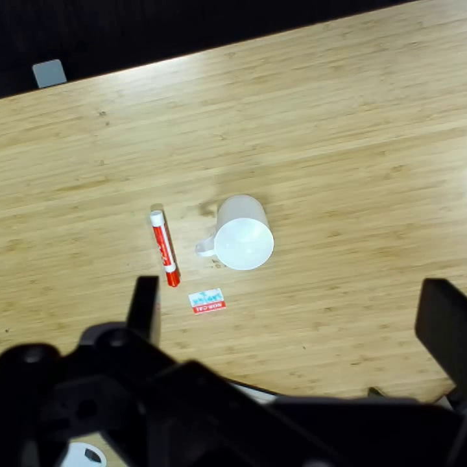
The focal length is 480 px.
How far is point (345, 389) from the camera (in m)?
0.815
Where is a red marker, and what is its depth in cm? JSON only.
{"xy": [158, 219], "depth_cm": 64.7}
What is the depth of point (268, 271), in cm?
69.9
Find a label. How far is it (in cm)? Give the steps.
Position in the image: (207, 300)
Edge pixels: (191, 304), (223, 297)
Apparent span = sqrt((223 - 191)^2 + (304 - 297)^2) = 33 px
Physical span: about 5.0 cm
Distance = focal length * physical span / apparent span = 480 * 5.0 / 33 = 72.7 cm
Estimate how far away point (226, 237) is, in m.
0.582
